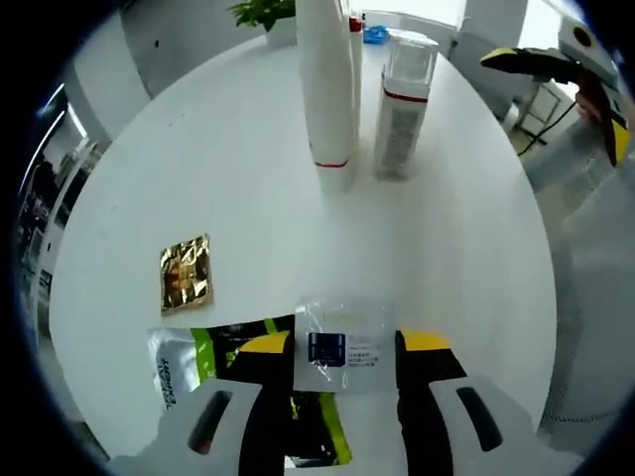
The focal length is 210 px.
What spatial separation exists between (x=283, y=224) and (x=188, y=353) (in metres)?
0.128

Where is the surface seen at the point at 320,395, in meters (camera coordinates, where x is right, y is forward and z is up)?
(-0.010, 0.105, -0.093)

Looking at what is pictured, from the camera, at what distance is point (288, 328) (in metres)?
0.123

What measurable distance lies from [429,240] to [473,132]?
203mm

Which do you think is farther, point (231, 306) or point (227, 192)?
point (227, 192)

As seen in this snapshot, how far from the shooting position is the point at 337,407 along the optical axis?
0.335ft

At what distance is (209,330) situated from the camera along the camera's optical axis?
0.120 m

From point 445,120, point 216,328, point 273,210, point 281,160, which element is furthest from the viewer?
point 445,120

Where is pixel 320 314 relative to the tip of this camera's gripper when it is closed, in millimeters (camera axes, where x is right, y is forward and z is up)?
(-8, 0, 7)

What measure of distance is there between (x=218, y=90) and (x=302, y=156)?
35.5 cm

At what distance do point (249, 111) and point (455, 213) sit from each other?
0.965ft

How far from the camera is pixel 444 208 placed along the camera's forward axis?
0.160 meters

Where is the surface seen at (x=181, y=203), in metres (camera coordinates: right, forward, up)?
(-0.164, 0.172, 0.042)

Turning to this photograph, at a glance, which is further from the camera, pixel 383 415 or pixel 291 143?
pixel 291 143

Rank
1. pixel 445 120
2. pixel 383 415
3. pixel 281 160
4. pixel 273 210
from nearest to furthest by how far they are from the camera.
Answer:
pixel 383 415
pixel 273 210
pixel 281 160
pixel 445 120

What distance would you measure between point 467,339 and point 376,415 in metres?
0.080

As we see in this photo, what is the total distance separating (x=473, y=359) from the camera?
0.109 m

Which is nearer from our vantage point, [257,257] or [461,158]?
[257,257]

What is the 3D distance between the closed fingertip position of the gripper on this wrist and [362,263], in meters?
0.046

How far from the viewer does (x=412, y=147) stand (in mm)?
134

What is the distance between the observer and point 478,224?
15.3 cm

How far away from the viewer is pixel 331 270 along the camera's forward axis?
141 millimetres

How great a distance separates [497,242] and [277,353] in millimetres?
186

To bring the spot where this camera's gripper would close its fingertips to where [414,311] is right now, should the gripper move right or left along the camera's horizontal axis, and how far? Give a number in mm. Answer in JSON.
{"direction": "right", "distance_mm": 53}

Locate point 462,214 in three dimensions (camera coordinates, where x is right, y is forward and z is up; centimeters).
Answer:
(10.9, 15.8, 2.6)

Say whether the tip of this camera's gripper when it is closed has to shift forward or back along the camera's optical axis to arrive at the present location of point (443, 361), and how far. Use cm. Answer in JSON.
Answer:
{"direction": "back", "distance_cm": 5.5}

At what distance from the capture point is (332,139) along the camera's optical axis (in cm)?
11.5
